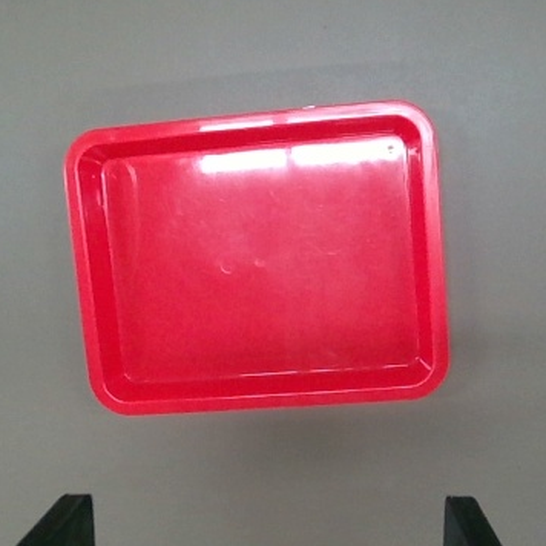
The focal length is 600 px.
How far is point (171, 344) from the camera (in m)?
0.571
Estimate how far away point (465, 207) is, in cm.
54.0
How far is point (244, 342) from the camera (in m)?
0.566
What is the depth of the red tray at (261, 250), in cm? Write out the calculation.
Actual size ~ 32.9 cm
Opposite edges: (77, 273), (441, 247)
Size in the image = sqrt((441 - 77)**2 + (273 - 247)**2) = 365 px
Depth = focal length * actual size / size in the image = 600 * 32.9 / 365 = 54.1 cm
